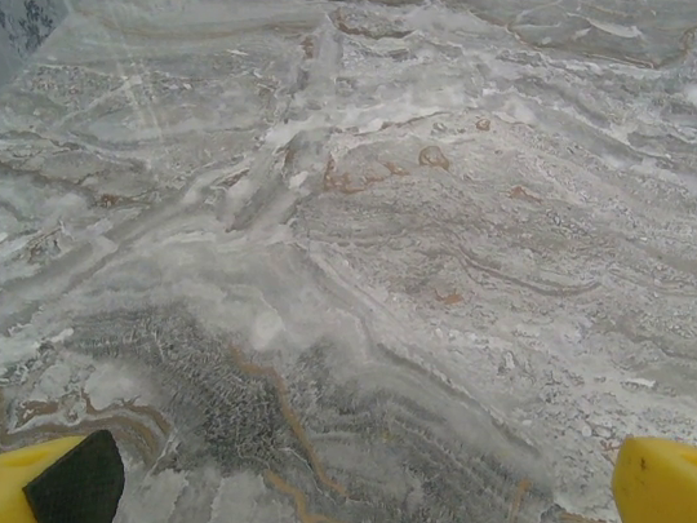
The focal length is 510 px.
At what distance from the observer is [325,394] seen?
16.2 centimetres

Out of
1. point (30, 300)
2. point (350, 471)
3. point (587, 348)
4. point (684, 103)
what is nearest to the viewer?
point (350, 471)

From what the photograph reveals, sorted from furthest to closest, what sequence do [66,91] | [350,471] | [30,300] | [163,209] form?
[66,91] → [163,209] → [30,300] → [350,471]

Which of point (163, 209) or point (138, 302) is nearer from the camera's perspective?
point (138, 302)

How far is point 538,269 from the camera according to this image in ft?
0.619

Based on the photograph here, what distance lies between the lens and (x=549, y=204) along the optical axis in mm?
209

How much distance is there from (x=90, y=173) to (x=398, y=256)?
0.483 ft

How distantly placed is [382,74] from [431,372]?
6.79 inches

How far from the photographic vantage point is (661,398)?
156 mm

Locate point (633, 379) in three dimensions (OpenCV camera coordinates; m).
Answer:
(0.092, 0.038, 0.160)

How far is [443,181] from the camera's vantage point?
219 millimetres

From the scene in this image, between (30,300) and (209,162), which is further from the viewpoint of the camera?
(209,162)

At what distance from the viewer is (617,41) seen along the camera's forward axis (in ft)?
0.924

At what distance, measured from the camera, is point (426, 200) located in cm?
21.3

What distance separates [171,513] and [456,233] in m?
0.138

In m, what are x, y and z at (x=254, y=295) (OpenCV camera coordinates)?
(-0.034, 0.012, 0.187)

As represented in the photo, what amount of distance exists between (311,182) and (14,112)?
169 mm

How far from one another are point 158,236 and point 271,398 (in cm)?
8.8

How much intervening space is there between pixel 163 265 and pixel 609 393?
0.541 feet

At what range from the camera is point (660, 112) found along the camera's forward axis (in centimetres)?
24.2

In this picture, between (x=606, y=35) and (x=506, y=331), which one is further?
(x=606, y=35)

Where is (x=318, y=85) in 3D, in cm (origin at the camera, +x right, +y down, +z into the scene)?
(-1.6, -9.2, 26.7)

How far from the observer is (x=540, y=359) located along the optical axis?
0.544 ft
